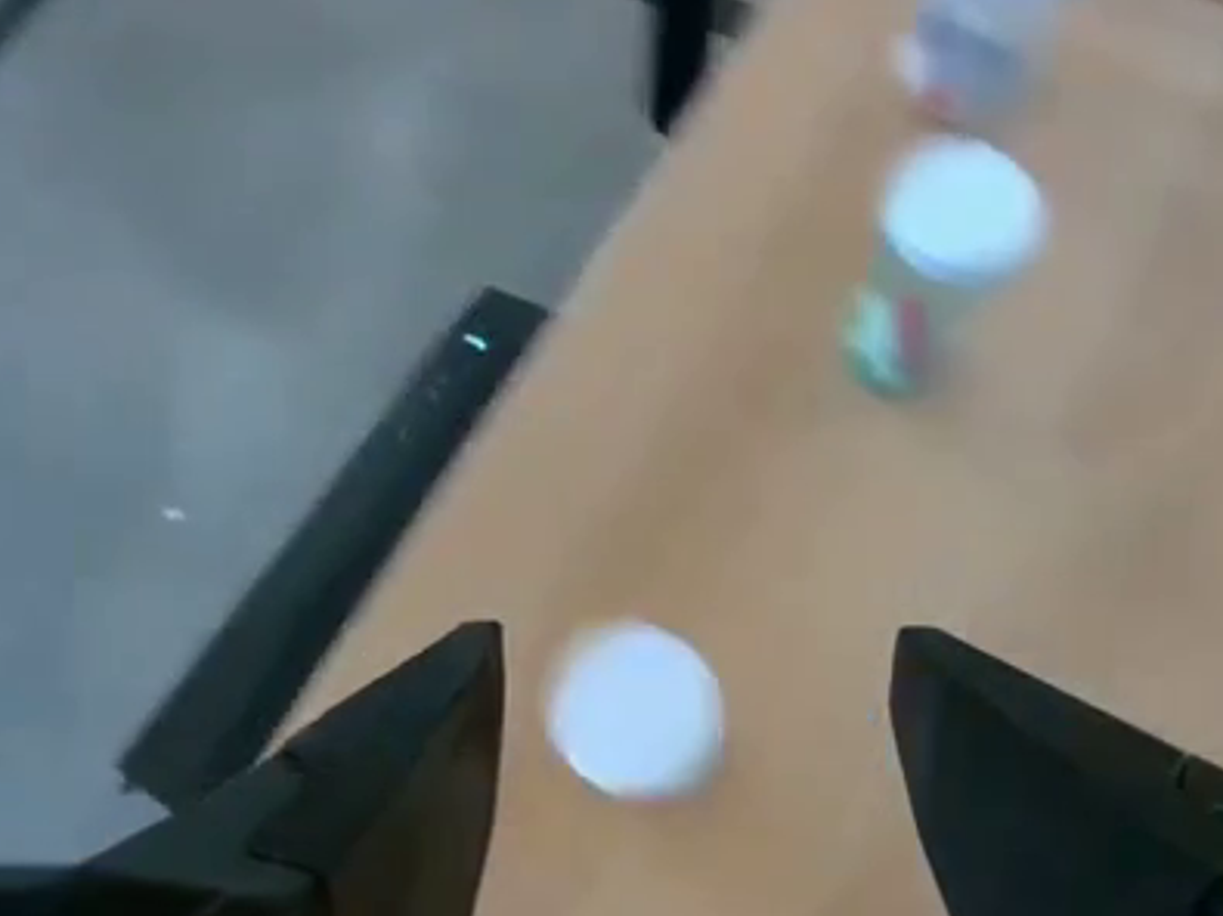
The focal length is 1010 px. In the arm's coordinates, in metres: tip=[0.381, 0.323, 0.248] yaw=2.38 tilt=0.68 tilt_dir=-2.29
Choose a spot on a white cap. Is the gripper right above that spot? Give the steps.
White cap: pixel (636, 707)
Where the gripper would land: (698, 754)
Offset right in the picture ≈ -0.012 m
Offset up in the picture ≈ 0.008 m
Picture right, in the arm's axes = (cos(yaw), sin(yaw)) = (cos(2.38), sin(2.38)) = (-0.724, 0.690)
Picture up, in the arm's axes = (-sin(yaw), cos(yaw)) = (-0.690, -0.724)
Move = offset right × picture right + offset up × picture up = -0.012 × (-0.724, 0.690) + 0.008 × (-0.690, -0.724) = (0.003, -0.014) m
New position = tip + move = (0.381, 0.323) + (0.003, -0.014) = (0.384, 0.309) m
Distance to move = √(0.003² + (-0.014)²) = 0.014 m
Lined up (within 0.02 m)? 0.014 < 0.02, so yes
